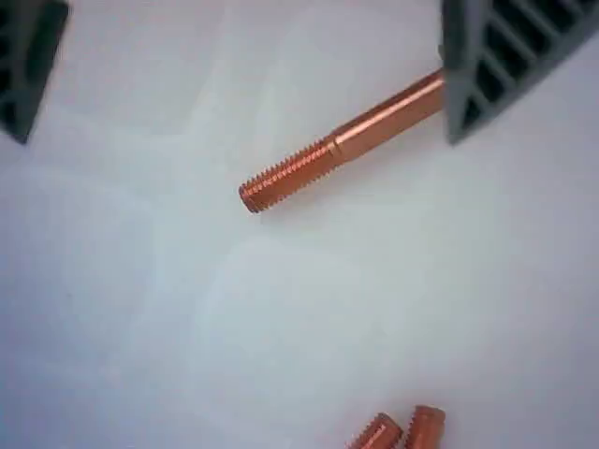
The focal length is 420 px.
what depth is the spot at pixel <0, 302> at
I need it in centimeters.
Answer:
About 15.9 centimetres.
What's the depth of the spot at pixel <0, 294> in this frame? I need it in centimeters.
Answer:
About 15.9 centimetres.
Can you estimate how far the spot at pixel <0, 302> is from the spot at pixel <0, 294>? I need it in centimeters.
Answer:
About 0.3 centimetres.
